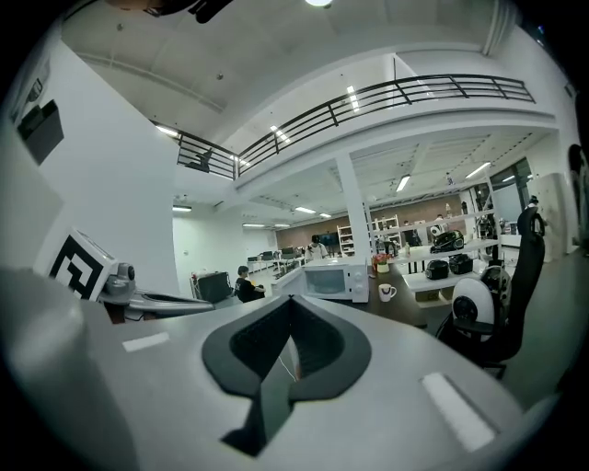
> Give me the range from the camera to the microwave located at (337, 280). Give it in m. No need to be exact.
About 0.88 m from the camera.
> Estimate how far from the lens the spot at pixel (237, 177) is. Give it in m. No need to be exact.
It's about 3.24 m away.
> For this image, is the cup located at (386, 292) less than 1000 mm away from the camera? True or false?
True.
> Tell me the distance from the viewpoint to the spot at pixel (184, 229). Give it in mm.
2939 mm.
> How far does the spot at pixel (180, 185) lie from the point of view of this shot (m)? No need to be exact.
2.07 m, roughly.
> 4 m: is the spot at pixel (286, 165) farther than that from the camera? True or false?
False.
